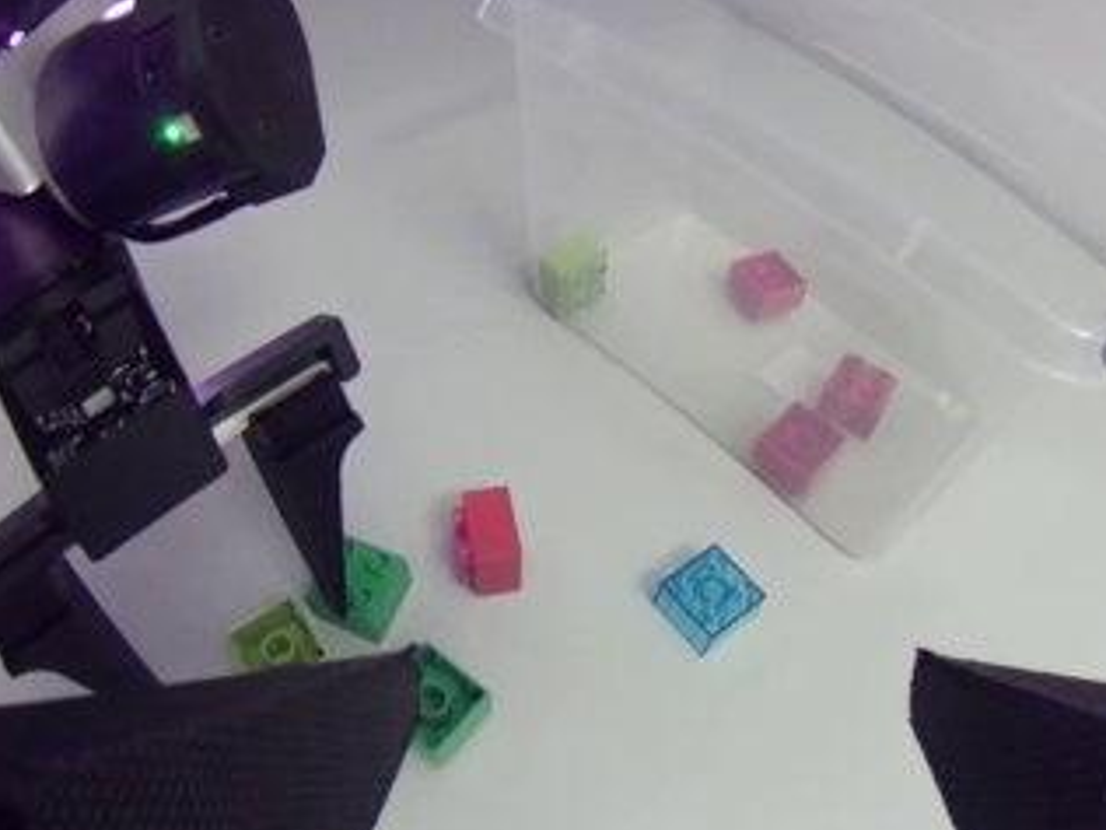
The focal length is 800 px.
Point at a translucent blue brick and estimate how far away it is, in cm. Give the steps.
Pixel: (712, 597)
Endpoints: (677, 625), (739, 568)
Span in pixels = sqrt((739 - 677)^2 + (625 - 568)^2) = 84 px
Actual span ≈ 3.4 cm
Distance from the camera = focal length * actual span / span in pixels = 800 * 3.4 / 84 = 32.4 cm
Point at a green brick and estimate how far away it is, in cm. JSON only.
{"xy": [453, 698], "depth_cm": 27.4}
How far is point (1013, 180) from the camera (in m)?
0.348
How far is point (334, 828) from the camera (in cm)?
7.6
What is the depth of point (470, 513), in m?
0.303
